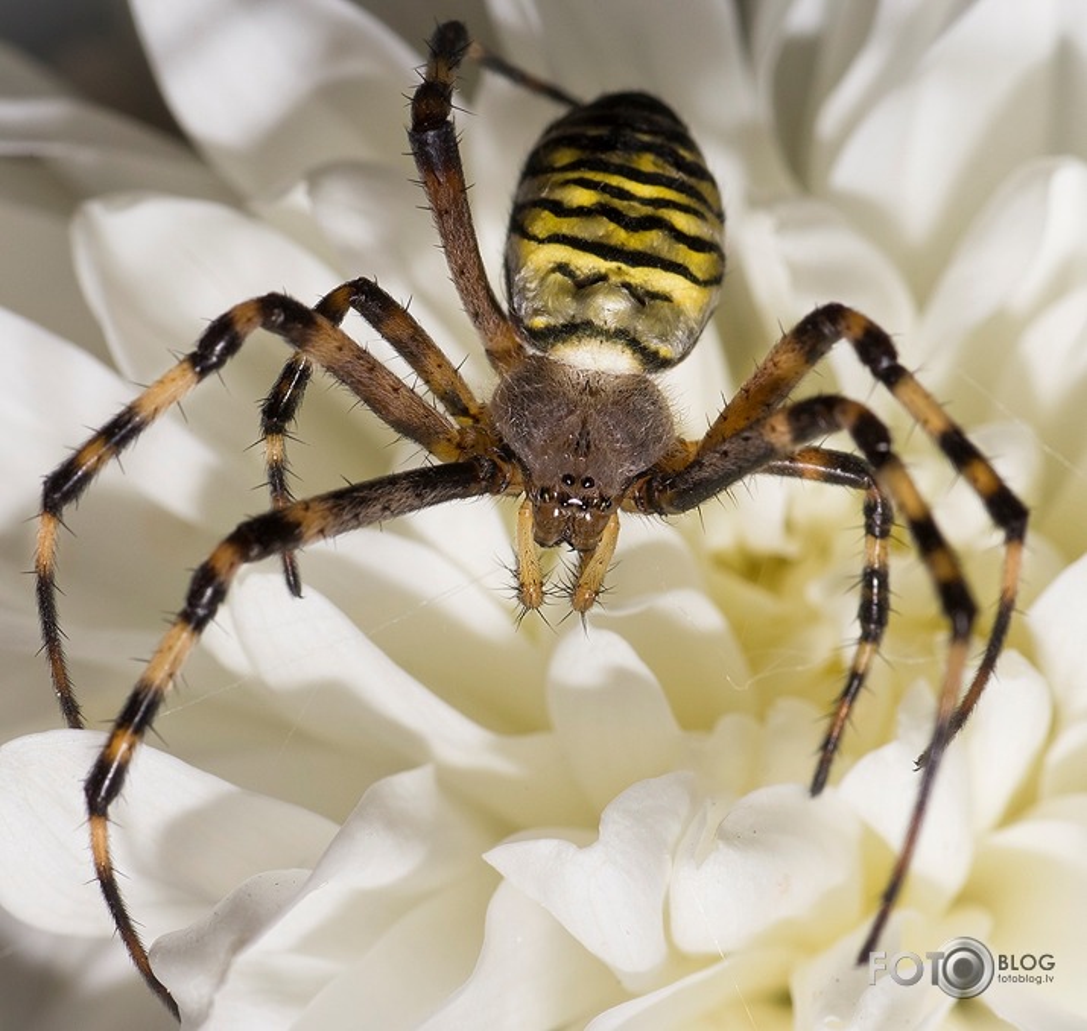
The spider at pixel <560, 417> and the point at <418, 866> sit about 18 millimetres from each other.
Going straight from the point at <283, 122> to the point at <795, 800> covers 23 millimetres.
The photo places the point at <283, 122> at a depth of 59 millimetres.
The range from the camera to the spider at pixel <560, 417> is 63 millimetres.
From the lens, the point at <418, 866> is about 48 millimetres away.
